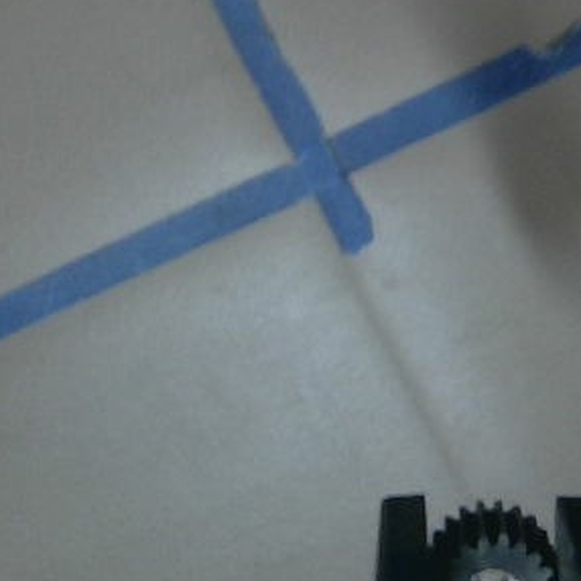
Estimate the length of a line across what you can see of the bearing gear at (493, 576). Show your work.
Actual size ≈ 1.7 cm
Edges: (438, 578), (556, 574)
Size in the image = √((556 − 438)² + (578 − 574)²) = 118 px
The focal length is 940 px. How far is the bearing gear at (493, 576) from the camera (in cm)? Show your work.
Distance = focal length × actual size ÷ size in the image = 940 × 1.7 ÷ 118 = 13.5 cm
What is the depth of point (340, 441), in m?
0.24
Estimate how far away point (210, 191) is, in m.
0.23
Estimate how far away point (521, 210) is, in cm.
22.0
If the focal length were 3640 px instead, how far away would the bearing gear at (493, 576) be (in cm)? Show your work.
Distance = focal length × actual size ÷ size in the image = 3640 × 1.7 ÷ 118 = 52.4 cm
